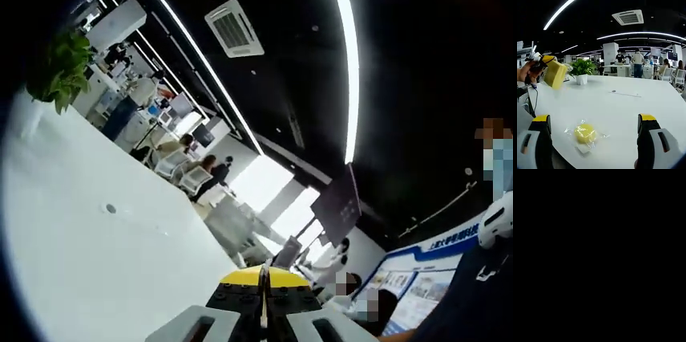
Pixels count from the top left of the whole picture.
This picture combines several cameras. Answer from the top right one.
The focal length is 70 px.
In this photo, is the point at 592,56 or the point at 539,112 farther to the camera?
the point at 592,56

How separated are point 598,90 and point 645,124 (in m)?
0.650

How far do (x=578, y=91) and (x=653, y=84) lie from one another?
33.80 inches

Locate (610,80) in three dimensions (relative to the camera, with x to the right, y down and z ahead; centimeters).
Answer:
(11.9, -6.1, 102.0)

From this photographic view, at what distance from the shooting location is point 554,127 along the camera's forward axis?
26.4cm

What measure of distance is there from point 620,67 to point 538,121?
3.369m

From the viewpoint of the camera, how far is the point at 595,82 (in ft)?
3.236

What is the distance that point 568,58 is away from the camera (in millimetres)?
5306

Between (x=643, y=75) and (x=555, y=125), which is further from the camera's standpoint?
(x=643, y=75)

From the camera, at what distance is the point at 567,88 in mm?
824

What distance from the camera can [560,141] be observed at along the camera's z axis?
0.194 m

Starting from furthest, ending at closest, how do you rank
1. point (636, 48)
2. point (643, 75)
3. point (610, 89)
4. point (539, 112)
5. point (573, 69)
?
point (643, 75), point (636, 48), point (573, 69), point (610, 89), point (539, 112)

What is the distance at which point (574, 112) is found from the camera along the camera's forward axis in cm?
39.8

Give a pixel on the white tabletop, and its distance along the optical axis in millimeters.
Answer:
[629,109], 394 millimeters

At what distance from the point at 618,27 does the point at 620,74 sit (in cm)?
240.1

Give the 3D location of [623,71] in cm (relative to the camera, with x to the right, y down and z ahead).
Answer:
(100.3, -58.1, 317.1)

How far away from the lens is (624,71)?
10.384 ft

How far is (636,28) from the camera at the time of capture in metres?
2.598
